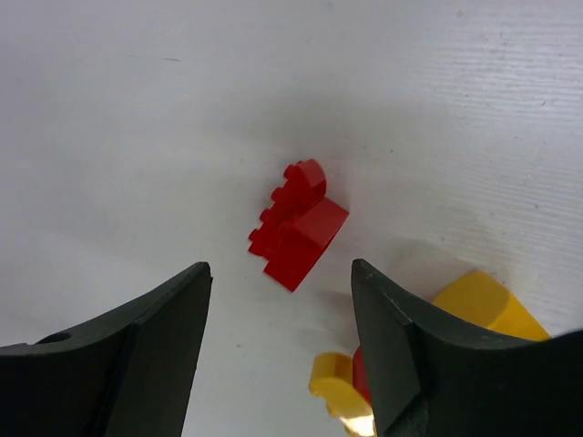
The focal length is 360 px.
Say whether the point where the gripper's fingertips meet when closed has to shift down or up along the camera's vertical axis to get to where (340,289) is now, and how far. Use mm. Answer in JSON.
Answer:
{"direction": "down", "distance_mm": 27}

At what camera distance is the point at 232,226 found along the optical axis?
25.8 cm

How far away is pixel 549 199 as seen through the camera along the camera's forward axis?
188mm

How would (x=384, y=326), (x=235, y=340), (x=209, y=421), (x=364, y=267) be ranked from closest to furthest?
(x=384, y=326)
(x=364, y=267)
(x=235, y=340)
(x=209, y=421)

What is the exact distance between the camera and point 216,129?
240 mm

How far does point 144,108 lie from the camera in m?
0.26

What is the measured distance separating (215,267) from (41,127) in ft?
0.61

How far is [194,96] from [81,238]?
0.17 m

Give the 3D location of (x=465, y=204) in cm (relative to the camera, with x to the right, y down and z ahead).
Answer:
(9.7, -0.9, 20.2)

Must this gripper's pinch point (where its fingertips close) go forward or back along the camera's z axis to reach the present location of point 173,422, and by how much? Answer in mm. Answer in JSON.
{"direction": "back", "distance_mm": 47}

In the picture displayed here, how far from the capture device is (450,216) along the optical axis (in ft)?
0.68

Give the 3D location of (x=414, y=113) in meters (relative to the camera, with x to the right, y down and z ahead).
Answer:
(0.067, -0.059, 0.198)

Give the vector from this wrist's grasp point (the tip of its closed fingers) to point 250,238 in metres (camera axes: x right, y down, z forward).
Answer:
(-0.022, -0.008, 0.077)

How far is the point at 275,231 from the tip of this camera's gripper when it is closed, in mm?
66

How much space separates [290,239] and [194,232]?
119 mm

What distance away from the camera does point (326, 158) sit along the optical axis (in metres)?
0.22

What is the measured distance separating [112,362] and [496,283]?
0.17m

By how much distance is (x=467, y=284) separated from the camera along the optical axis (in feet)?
0.64

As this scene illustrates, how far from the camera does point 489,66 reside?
0.590 ft

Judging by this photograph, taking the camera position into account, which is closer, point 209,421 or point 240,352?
point 240,352

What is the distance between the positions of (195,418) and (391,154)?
0.29 meters

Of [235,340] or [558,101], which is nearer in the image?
[558,101]

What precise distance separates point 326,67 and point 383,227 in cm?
10.0

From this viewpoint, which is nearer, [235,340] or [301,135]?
[301,135]

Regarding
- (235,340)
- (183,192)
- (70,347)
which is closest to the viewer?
(70,347)

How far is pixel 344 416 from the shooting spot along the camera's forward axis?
0.675 feet

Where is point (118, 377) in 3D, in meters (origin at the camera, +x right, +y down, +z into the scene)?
(-0.035, 0.032, 0.072)
